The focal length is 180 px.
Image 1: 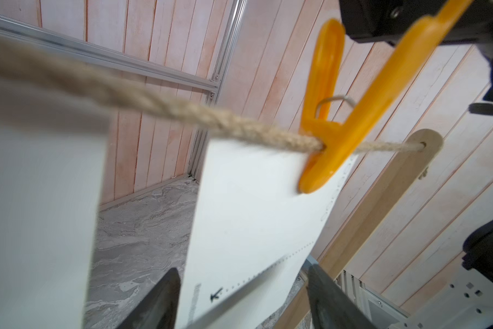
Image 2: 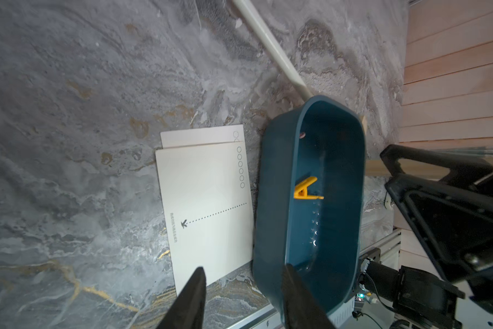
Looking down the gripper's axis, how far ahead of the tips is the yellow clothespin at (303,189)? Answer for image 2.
About 166 millimetres

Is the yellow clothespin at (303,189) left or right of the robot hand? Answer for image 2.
Right

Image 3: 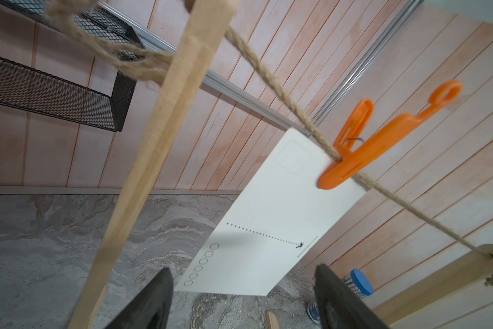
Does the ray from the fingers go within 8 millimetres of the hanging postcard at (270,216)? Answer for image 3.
No

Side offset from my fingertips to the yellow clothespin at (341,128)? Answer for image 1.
33 millimetres to the right

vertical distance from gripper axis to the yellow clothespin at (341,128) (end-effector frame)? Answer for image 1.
71 millimetres up

